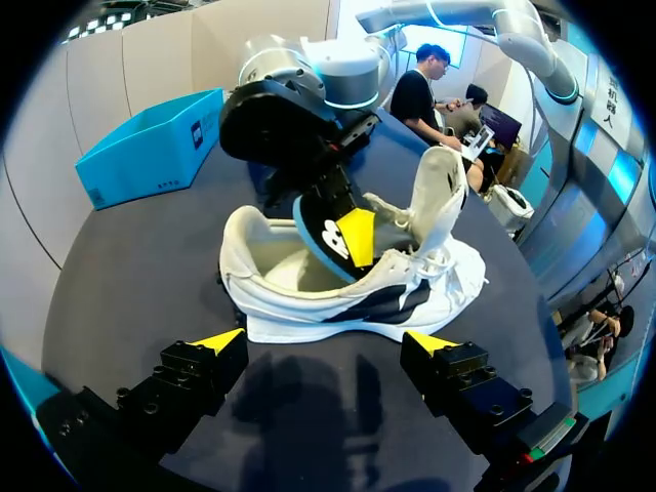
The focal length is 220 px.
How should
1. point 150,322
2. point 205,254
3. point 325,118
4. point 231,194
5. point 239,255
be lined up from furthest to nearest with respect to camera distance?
point 231,194 > point 205,254 > point 150,322 > point 325,118 > point 239,255

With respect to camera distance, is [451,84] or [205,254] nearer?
[205,254]

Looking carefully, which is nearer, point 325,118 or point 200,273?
point 325,118

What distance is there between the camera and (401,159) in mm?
478

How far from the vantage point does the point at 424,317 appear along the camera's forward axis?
0.18 metres

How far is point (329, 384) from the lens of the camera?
17.4 centimetres

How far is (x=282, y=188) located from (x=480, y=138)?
1513mm

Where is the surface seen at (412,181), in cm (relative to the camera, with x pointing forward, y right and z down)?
(41.3, 18.1, -14.5)

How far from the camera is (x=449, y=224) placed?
4.56 inches

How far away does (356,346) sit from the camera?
7.89 inches

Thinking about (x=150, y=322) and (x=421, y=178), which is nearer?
(x=421, y=178)

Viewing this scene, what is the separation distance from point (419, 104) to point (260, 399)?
1.47 meters

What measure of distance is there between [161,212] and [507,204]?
1.78 metres

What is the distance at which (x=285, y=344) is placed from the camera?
7.70 inches

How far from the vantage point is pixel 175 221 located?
28.5cm

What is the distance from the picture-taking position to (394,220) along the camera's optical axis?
181 millimetres

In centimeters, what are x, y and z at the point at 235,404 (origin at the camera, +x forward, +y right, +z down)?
(15.0, -8.4, 14.2)

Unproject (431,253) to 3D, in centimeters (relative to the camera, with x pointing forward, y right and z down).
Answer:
(15.2, 8.0, 0.2)

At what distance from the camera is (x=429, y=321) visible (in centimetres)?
18.6

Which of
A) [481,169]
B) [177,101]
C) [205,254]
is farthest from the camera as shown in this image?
[481,169]

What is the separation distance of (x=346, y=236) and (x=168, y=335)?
0.22 m

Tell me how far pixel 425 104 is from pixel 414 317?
138.3 centimetres

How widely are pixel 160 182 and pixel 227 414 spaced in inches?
15.72
